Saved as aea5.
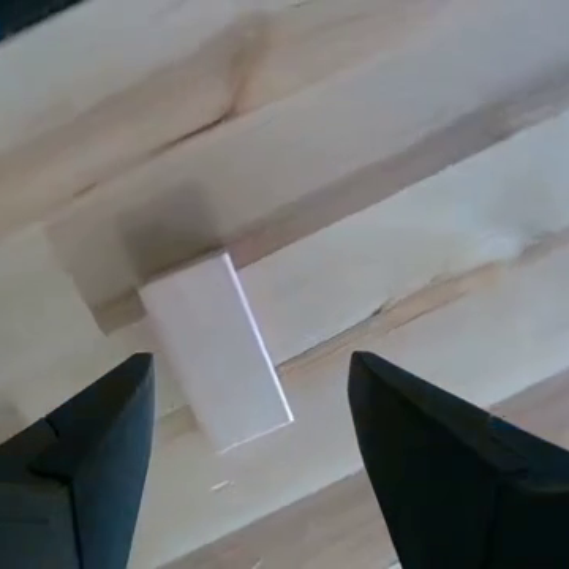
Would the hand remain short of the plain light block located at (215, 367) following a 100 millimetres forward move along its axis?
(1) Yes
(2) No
(2) No
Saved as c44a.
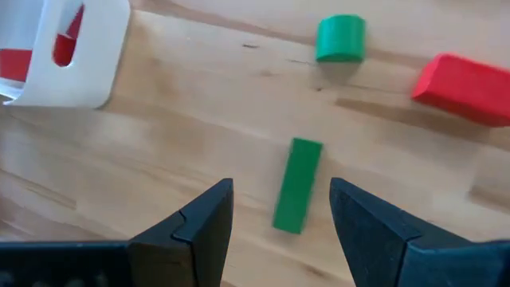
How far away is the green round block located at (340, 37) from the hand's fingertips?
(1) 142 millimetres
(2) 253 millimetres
(1) 142 millimetres
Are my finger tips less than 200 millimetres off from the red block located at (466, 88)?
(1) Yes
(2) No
(1) Yes
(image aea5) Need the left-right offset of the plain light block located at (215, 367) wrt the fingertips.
9 millimetres left
